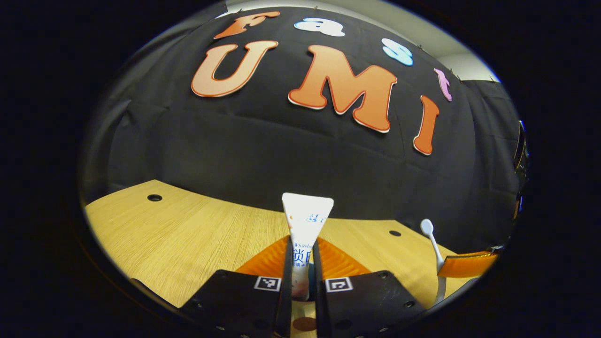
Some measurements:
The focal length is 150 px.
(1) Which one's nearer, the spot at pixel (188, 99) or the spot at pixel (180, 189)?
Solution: The spot at pixel (188, 99)
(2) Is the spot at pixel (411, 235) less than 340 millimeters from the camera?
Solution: No
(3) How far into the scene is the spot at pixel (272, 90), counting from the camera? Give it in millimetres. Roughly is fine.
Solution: Approx. 411 millimeters
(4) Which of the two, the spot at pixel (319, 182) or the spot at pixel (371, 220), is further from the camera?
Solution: The spot at pixel (371, 220)
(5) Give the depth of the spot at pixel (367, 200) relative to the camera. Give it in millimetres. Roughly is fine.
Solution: Approx. 568 millimeters
